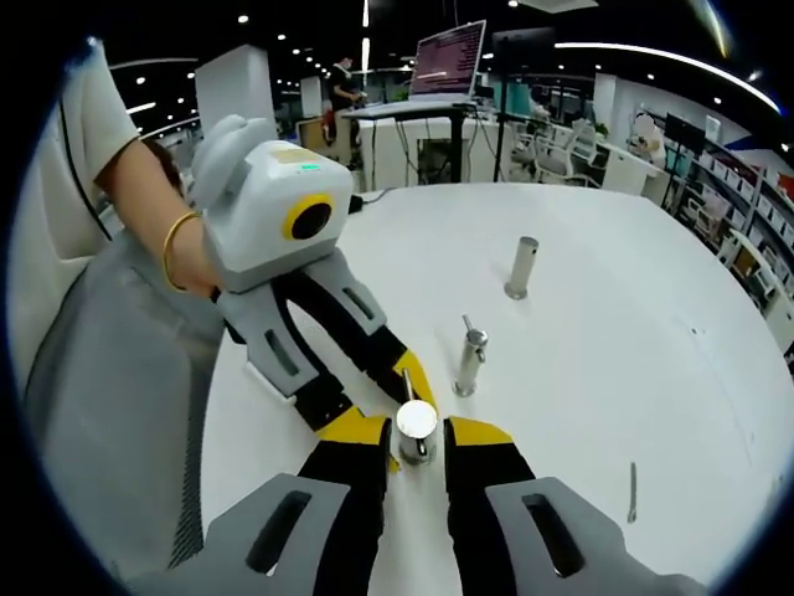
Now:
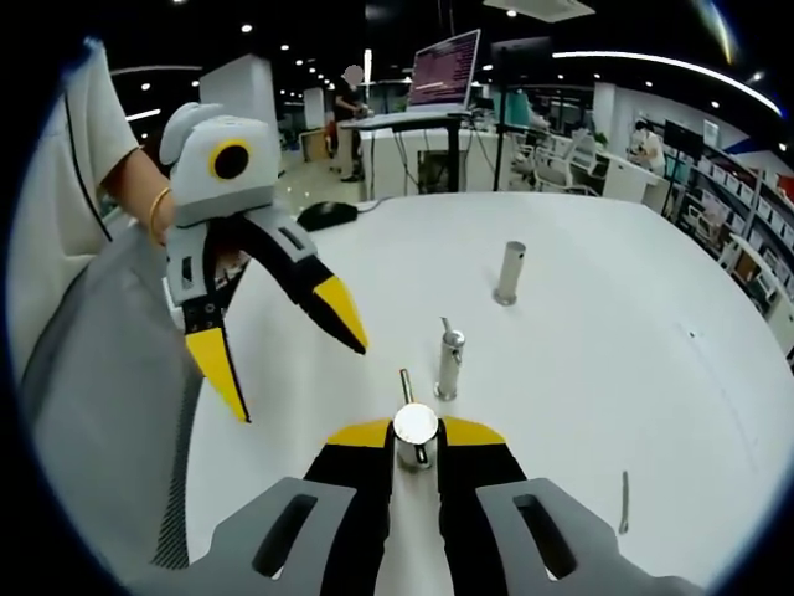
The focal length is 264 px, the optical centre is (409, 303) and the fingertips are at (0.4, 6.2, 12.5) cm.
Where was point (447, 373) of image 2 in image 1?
[466, 370]
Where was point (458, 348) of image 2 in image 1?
[481, 347]
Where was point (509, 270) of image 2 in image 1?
[522, 265]
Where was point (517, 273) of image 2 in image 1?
[530, 268]
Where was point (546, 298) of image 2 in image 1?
[556, 293]
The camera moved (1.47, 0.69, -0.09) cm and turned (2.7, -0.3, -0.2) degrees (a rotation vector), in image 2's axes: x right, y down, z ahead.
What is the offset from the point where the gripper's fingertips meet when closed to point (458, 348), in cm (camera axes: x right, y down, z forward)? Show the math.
In image 1: (481, 347)
Lens distortion: too large to triangulate
Estimated depth ≈ 14.5 cm
Right of the camera = (x - centre x) × depth / focal length = (458 - 409) × 14.5 / 264 = 2.7 cm
Down from the camera = (y - centre y) × depth / focal length = (348 - 303) × 14.5 / 264 = 2.5 cm
From the fingertips = (right, down, depth) - fingertips = (2.7, 2.5, 14.5) - (0.4, 6.2, 12.5) = (2.3, -3.7, 2.0) cm
Is that point where the fingertips would close? no
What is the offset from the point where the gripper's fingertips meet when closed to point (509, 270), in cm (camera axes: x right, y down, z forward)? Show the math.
In image 1: (522, 265)
Lens distortion: too large to triangulate
Estimated depth ≈ 23.7 cm
Right of the camera ≈ 9.5 cm
Down from the camera ≈ -3.1 cm
From the fingertips = (right, down, depth) - fingertips = (9.5, -3.1, 23.7) - (0.4, 6.2, 12.5) = (9.1, -9.3, 11.2) cm
Is that point where the fingertips would close? no
